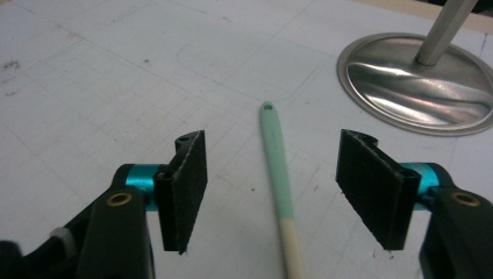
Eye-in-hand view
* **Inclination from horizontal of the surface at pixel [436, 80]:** 14 deg
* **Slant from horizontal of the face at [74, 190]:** 0 deg
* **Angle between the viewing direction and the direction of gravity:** 37 deg
